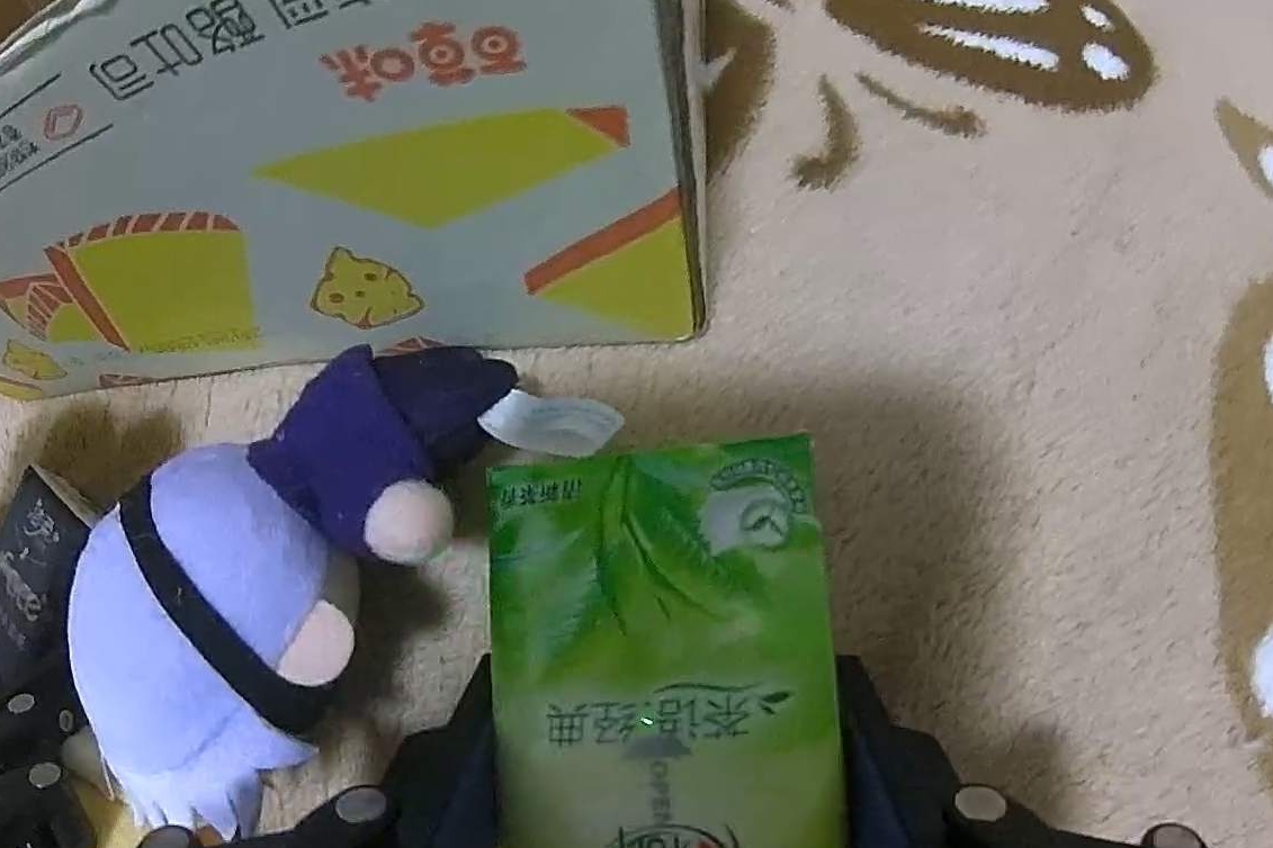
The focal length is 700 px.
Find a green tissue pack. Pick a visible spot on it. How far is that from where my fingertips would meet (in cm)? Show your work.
Where the fingertips would meet: pixel (676, 684), depth: about 12.9 cm
Green tissue pack: pixel (665, 680), depth: about 9.4 cm
Ahead = object depth - fingertip depth = 9.4 - 12.9 = -3.5 cm
Right of the fingertips: about -0.2 cm
Down from the fingertips: about -1.0 cm
Distance = sqrt(ahead^2 + right^2 + down^2) = sqrt((-3.5)^2 + (-0.2)^2 + (-1.0)^2) = 3.6 cm
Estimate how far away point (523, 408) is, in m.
0.118
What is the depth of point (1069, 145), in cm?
14.8
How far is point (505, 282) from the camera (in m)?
0.119
